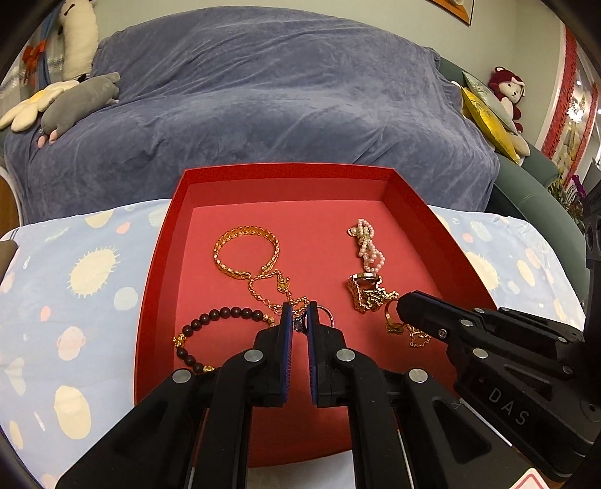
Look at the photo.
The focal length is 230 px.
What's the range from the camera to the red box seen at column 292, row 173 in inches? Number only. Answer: 9.4
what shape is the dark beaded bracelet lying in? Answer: a rough circle
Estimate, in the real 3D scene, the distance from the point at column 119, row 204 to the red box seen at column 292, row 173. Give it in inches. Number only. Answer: 27.6
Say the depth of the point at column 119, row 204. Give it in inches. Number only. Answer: 23.3
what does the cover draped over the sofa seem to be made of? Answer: soft, plush fabric
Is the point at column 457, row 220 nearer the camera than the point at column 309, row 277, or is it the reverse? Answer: point at column 309, row 277
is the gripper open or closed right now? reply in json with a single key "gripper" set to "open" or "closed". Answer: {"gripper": "closed"}
